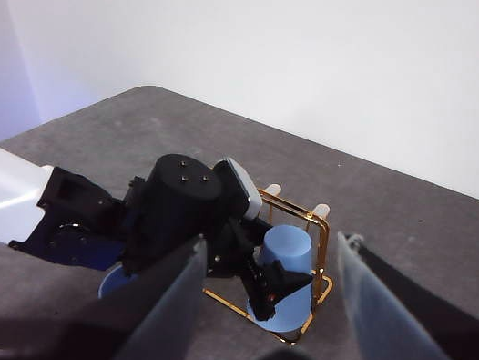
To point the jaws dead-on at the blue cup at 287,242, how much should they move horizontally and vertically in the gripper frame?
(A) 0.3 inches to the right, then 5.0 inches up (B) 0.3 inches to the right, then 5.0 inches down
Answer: (B) 0.3 inches to the right, then 5.0 inches down
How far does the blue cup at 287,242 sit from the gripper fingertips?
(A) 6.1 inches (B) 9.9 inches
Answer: (B) 9.9 inches
